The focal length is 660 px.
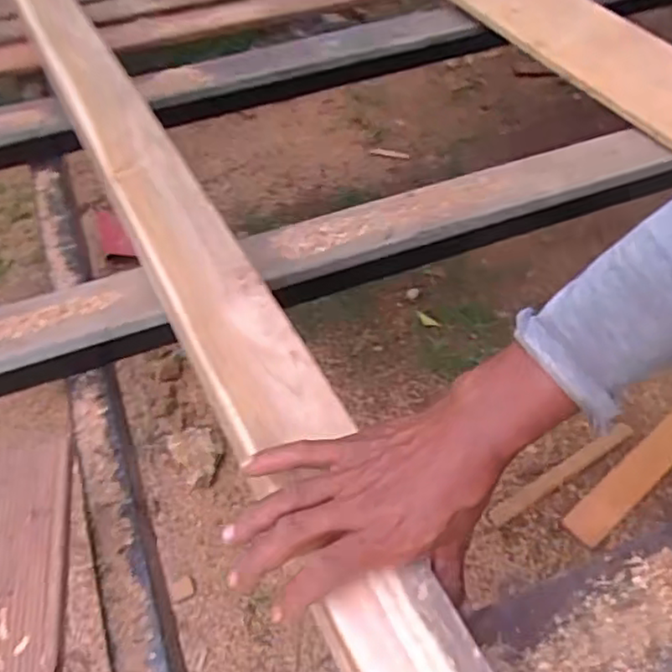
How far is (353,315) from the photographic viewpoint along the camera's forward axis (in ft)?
5.650

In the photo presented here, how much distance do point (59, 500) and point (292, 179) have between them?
1687mm

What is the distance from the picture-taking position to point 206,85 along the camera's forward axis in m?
1.044

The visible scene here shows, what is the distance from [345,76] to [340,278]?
20.49 inches

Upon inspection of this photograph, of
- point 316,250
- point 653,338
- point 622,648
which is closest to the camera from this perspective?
point 653,338

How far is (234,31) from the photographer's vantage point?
1.180 metres

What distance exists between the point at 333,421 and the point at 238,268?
0.614 feet

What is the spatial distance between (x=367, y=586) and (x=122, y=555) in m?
0.314

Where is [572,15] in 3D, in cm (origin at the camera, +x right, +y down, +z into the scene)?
(40.3, -54.6, 112.7)

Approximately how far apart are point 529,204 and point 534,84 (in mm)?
1817

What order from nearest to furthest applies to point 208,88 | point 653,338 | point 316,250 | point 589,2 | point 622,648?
point 653,338, point 622,648, point 316,250, point 208,88, point 589,2

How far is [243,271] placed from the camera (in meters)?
0.575

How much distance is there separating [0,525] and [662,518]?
4.255 ft

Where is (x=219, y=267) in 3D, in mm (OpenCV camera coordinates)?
(-103, -60, 582)

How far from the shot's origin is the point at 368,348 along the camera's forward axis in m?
1.678

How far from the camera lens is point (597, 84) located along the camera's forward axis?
3.115 ft

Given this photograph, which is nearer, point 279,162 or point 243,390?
point 243,390

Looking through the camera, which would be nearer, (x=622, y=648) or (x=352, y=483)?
(x=352, y=483)

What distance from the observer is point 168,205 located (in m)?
0.642

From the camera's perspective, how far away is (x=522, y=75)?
2.426 metres

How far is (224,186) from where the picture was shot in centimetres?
214.0

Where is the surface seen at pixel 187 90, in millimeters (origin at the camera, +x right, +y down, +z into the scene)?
(-242, -400, 1077)
